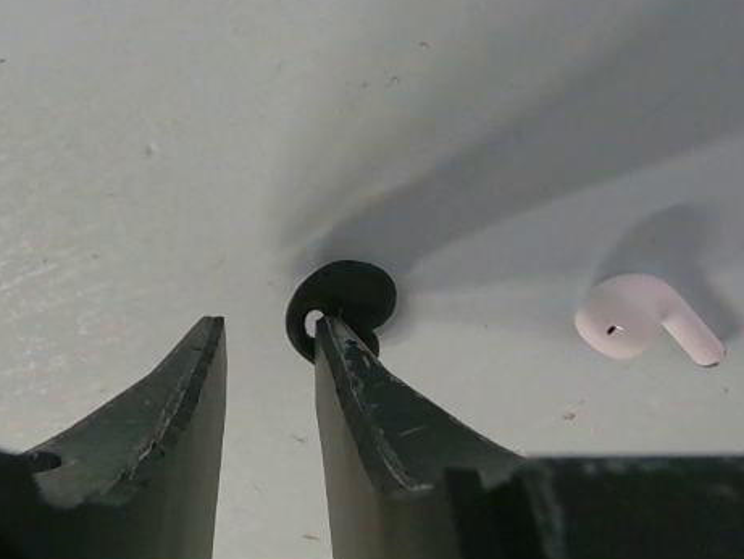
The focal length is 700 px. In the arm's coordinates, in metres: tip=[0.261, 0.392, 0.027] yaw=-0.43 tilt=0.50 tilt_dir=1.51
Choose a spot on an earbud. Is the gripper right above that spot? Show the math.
Earbud: at (631, 304)
Going straight down, the gripper lands at: (281, 301)
Offset right in the picture ≈ 0.072 m
Offset up in the picture ≈ 0.012 m
Picture right, in the arm's axes = (cos(yaw), sin(yaw)) = (cos(-0.43), sin(-0.43)) = (0.909, -0.417)
Picture up, in the arm's axes = (-sin(yaw), cos(yaw)) = (0.417, 0.909)
Move = offset right × picture right + offset up × picture up = 0.072 × (0.909, -0.417) + 0.012 × (0.417, 0.909) = (0.070, -0.019) m
New position = tip + move = (0.261, 0.392) + (0.070, -0.019) = (0.331, 0.373) m
Length of the move = √(0.070² + (-0.019)²) = 0.073 m
Lined up (within 0.02 m)? 0.073 ≥ 0.02, so no
